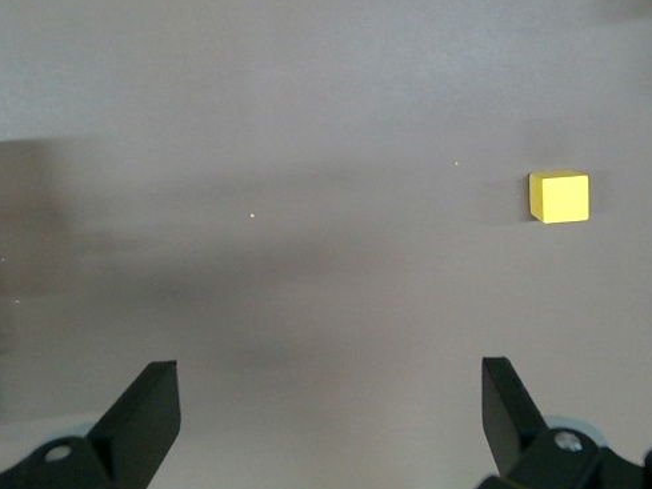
In a straight line, how far is the yellow block from the fingertips? [centimeters] Digits only.

44.8

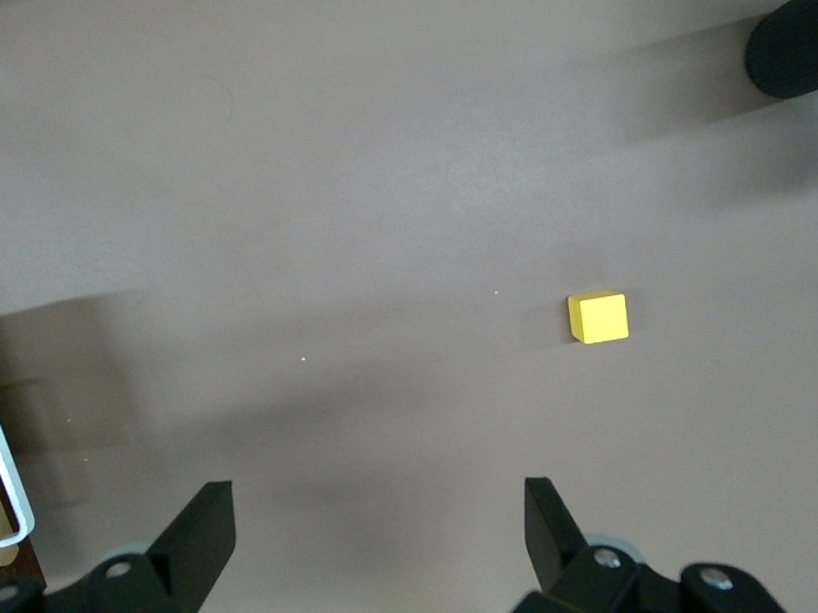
In a straight line, how far is the yellow block at (597,313) from the fingertips? [centimeters] Digits only.

44.0

